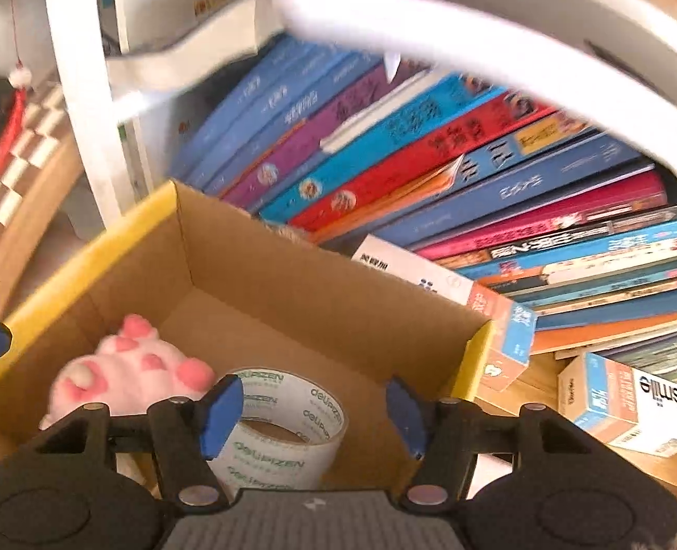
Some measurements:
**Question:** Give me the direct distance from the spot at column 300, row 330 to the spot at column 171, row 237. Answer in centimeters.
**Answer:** Estimated: 12.5 cm.

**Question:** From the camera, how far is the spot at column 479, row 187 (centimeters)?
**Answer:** Approximately 23.5 cm.

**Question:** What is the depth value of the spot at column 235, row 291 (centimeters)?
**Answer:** It's roughly 30.9 cm from the lens.

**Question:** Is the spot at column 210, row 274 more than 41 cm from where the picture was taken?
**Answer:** no

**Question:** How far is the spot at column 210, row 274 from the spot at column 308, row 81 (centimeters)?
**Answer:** The distance is about 17.2 cm.

